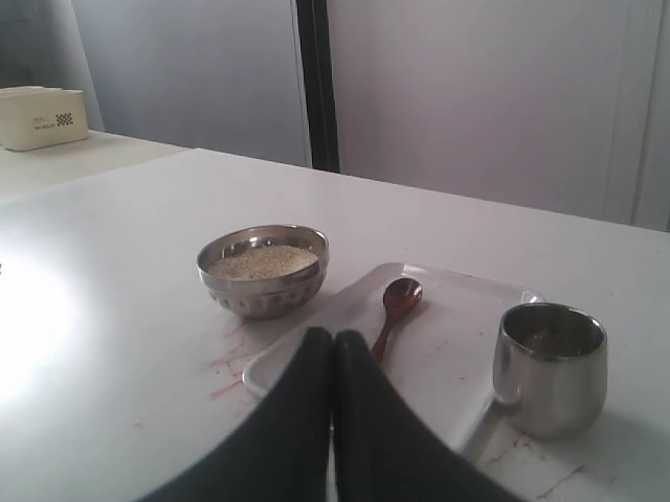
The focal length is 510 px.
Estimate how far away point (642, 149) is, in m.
0.993
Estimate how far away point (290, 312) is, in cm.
53.9
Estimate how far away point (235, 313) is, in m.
0.568
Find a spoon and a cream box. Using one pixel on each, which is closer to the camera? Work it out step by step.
Spoon: pixel (399, 297), depth ≈ 54.5 cm
Cream box: pixel (42, 118), depth ≈ 158.9 cm
Compare the depths: 54.5 < 158.9
Closer: spoon
